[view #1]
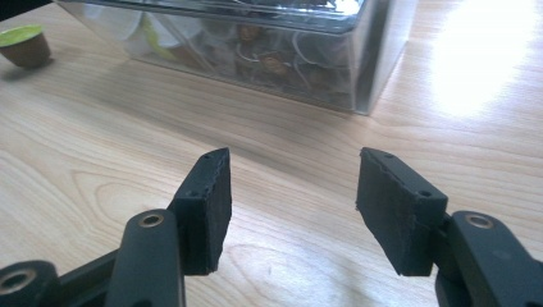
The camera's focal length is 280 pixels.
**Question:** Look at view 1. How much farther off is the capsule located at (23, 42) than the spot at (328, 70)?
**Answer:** 0.118 meters

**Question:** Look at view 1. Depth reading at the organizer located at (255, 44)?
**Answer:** 0.171 meters

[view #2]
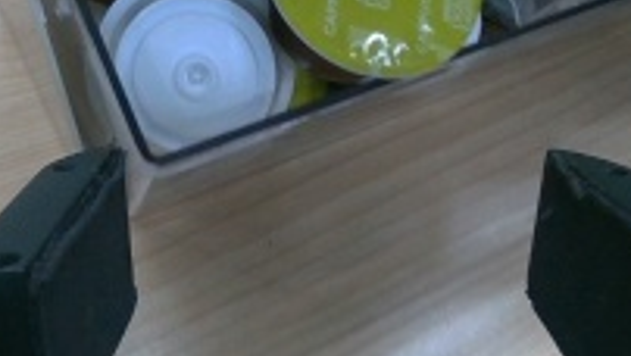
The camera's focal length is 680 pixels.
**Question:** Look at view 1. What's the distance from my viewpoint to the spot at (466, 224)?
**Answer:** 0.063 meters

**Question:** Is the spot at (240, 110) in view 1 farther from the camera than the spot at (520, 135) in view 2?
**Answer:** No

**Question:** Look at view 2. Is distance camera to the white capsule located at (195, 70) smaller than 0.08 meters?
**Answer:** No

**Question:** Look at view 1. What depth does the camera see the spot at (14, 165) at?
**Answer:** 0.200 meters

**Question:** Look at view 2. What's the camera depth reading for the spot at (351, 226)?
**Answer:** 0.221 meters

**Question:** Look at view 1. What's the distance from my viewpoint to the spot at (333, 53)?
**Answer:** 0.146 meters

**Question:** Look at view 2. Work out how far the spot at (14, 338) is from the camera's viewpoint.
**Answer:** 0.071 meters

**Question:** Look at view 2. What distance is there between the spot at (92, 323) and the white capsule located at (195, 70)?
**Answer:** 0.078 meters

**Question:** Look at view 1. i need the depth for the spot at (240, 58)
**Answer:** 0.196 meters

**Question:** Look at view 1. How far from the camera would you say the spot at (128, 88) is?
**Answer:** 0.258 meters

